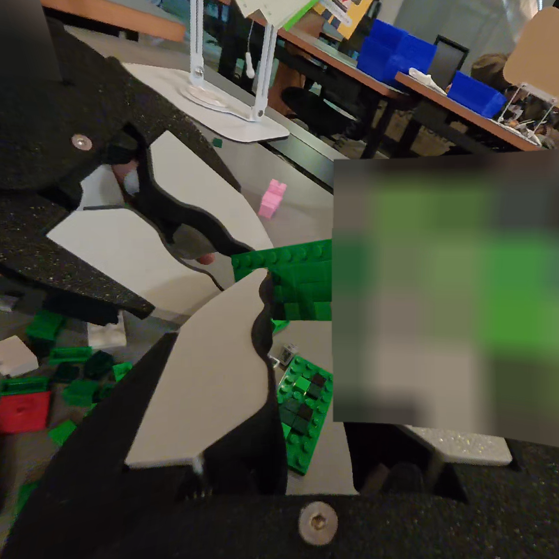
camera-to-red brick at (x=23, y=410) distance = 15 centimetres
deeper object, the white brick at (x=12, y=357) vs the white stand at (x=228, y=114) = the white stand
sensor-to-spot at pixel (x=150, y=123) distance = 15 centimetres
the spot at pixel (x=513, y=59) observed depth = 119 centimetres
far object the spot at pixel (x=93, y=28) vs the spot at pixel (x=352, y=548) = the spot at pixel (x=93, y=28)
the spot at pixel (x=70, y=159) depth = 13 centimetres
